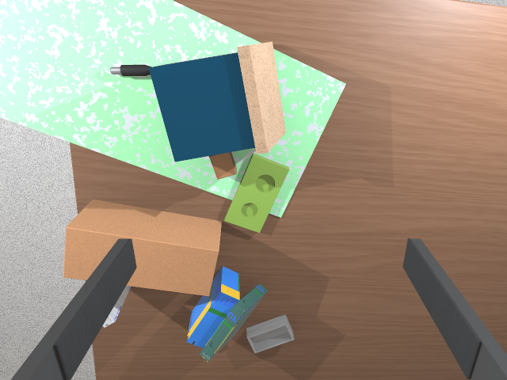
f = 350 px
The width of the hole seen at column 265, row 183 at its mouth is 3.0 centimeters.
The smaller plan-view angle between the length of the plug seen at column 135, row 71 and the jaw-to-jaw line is 1 degree.
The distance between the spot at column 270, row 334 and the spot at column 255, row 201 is 27.2 centimeters.
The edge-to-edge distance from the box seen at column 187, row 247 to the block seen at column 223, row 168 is 7.9 centimeters.
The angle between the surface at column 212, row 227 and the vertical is 0 degrees.
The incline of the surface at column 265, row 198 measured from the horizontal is 0 degrees.
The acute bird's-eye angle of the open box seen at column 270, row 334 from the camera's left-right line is 20 degrees.
